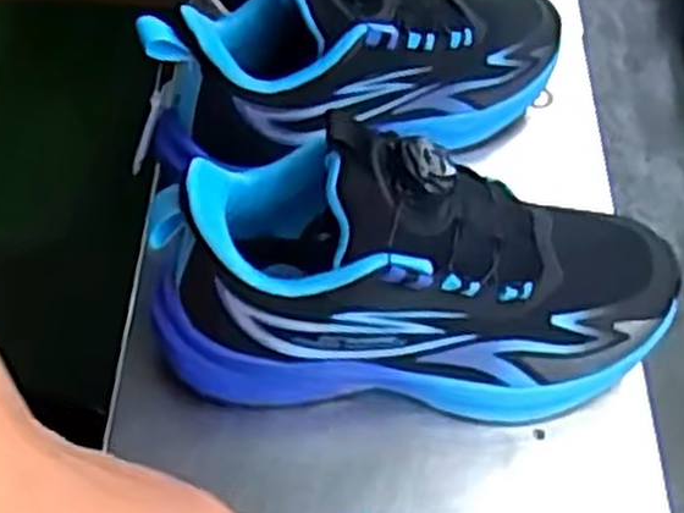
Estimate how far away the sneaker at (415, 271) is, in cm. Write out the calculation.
Opposite edges: (149, 248), (681, 287)
Real size across the line of sight ≈ 22.3 cm
Size in the image = sqrt((681 - 149)^2 + (287 - 248)^2) = 533 px
Focal length ≈ 950 px
Depth = focal length * real size / size in the image = 950 * 22.3 / 533 = 39.7 cm
